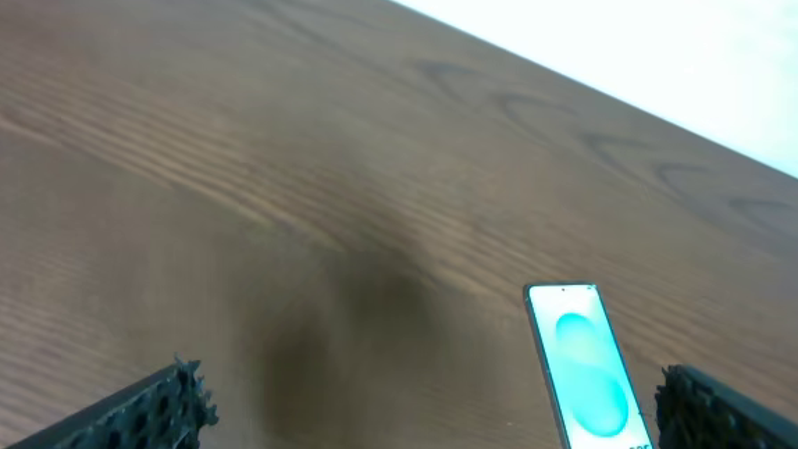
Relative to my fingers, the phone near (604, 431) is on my right.
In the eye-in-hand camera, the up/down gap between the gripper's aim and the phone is 19 cm down.
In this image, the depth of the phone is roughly 32 cm.
